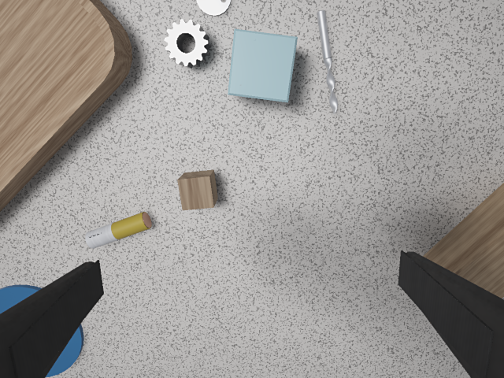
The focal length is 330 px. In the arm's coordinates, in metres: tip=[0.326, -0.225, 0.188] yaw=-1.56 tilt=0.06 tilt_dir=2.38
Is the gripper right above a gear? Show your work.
Gear: pixel (179, 40)
Going straight down, the gripper lands at: (256, 176)
Error right in the picture: about -0.049 m
Error up in the picture: about 0.096 m
Picture right, in the arm's axes = (cos(yaw), sin(yaw)) = (cos(-1.56), sin(-1.56)) = (0.011, -1.000)
Picture up, in the arm's axes = (-sin(yaw), cos(yaw)) = (1.000, 0.011)
Move = error right * picture right + error up * picture up = -0.049 * (0.011, -1.000) + 0.096 * (1.000, 0.011) = (0.095, 0.050) m
New position = tip + move = (0.326, -0.225) + (0.095, 0.050) = (0.421, -0.175) m
Length of the move = sqrt(0.095^2 + 0.050^2) = 0.107 m
Lined up (within 0.02 m)? 0.107 >= 0.02, so no
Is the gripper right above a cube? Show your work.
Cube: pixel (198, 190)
Going straight down, the gripper lands at: (256, 176)
Error right in the picture: about -0.041 m
Error up in the picture: about -0.005 m
Picture right, in the arm's axes = (cos(yaw), sin(yaw)) = (cos(-1.56), sin(-1.56)) = (0.011, -1.000)
Picture up, in the arm's axes = (-sin(yaw), cos(yaw)) = (1.000, 0.011)
Move = error right * picture right + error up * picture up = -0.041 * (0.011, -1.000) + (-0.005) * (1.000, 0.011) = (-0.005, 0.041) m
New position = tip + move = (0.326, -0.225) + (-0.005, 0.041) = (0.321, -0.184) m
Length of the move = sqrt((-0.005)^2 + 0.041^2) = 0.041 m
Lined up (within 0.02 m)? 0.041 >= 0.02, so no
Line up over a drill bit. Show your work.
Drill bit: pixel (327, 57)
Going straight down, the gripper lands at: (256, 176)
Error right in the picture: about 0.051 m
Error up in the picture: about 0.083 m
Picture right, in the arm's axes = (cos(yaw), sin(yaw)) = (cos(-1.56), sin(-1.56)) = (0.011, -1.000)
Picture up, in the arm's axes = (-sin(yaw), cos(yaw)) = (1.000, 0.011)
Move = error right * picture right + error up * picture up = 0.051 * (0.011, -1.000) + 0.083 * (1.000, 0.011) = (0.084, -0.050) m
New position = tip + move = (0.326, -0.225) + (0.084, -0.050) = (0.410, -0.275) m
Length of the move = sqrt(0.084^2 + (-0.050)^2) = 0.098 m
Lined up before moving (within 0.02 m)? 0.098 >= 0.02, so no
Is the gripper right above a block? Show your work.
Block: pixel (261, 65)
Going straight down, the gripper lands at: (256, 176)
Error right in the picture: about 0.006 m
Error up in the picture: about 0.076 m
Picture right, in the arm's axes = (cos(yaw), sin(yaw)) = (cos(-1.56), sin(-1.56)) = (0.011, -1.000)
Picture up, in the arm's axes = (-sin(yaw), cos(yaw)) = (1.000, 0.011)
Move = error right * picture right + error up * picture up = 0.006 * (0.011, -1.000) + 0.076 * (1.000, 0.011) = (0.076, -0.005) m
New position = tip + move = (0.326, -0.225) + (0.076, -0.005) = (0.402, -0.230) m
Length of the move = sqrt(0.076^2 + (-0.005)^2) = 0.076 m
Lined up (within 0.02 m)? 0.076 >= 0.02, so no
